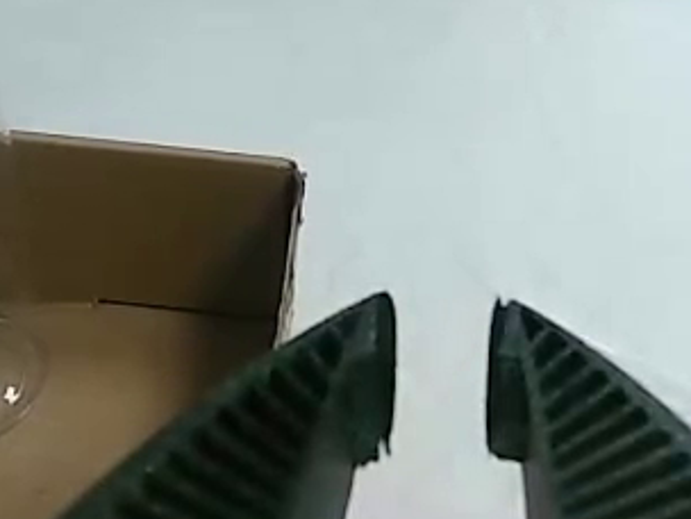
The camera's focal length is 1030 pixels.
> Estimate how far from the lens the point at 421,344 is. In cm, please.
31.4 cm.
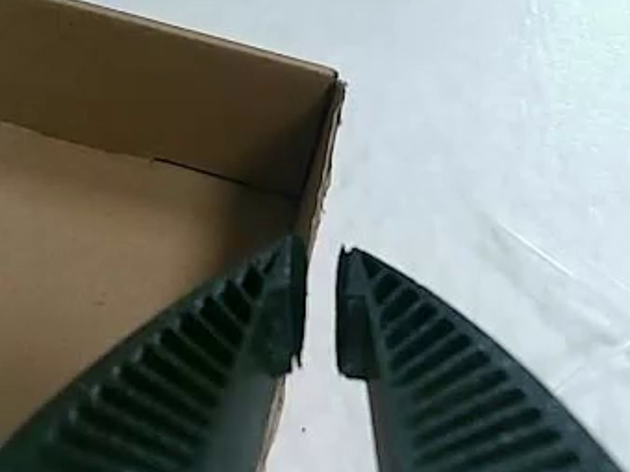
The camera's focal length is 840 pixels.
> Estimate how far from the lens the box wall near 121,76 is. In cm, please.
24.7 cm.
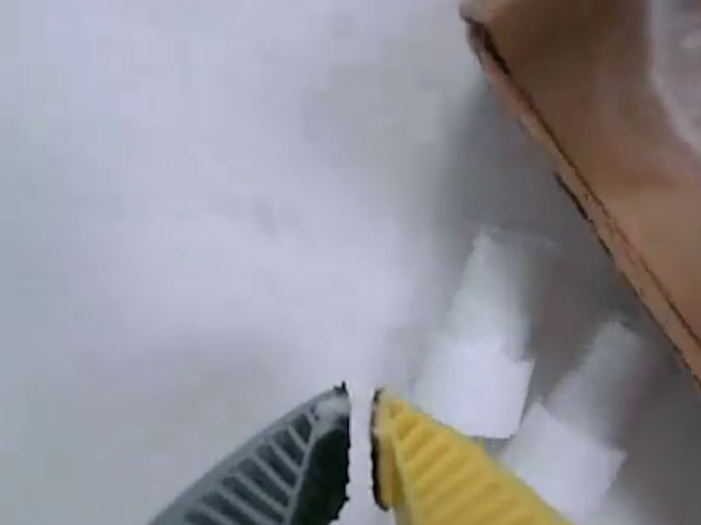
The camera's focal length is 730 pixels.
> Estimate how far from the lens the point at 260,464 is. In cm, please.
10.9 cm.
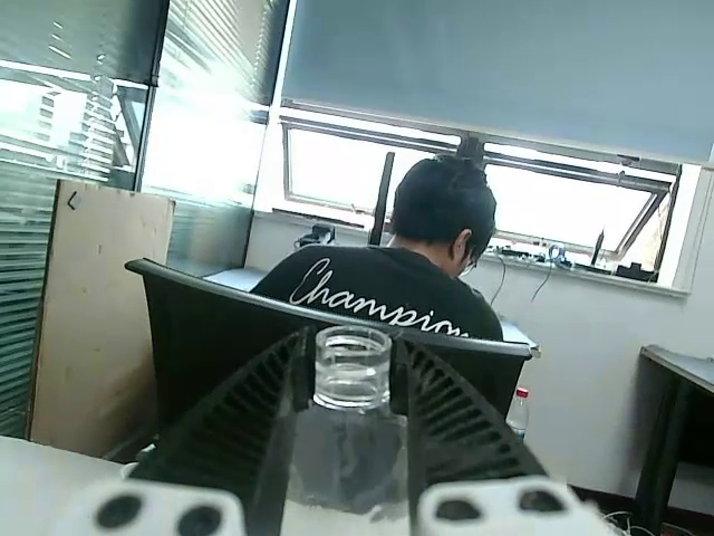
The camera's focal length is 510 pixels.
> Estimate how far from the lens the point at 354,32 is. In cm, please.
217.0 cm.
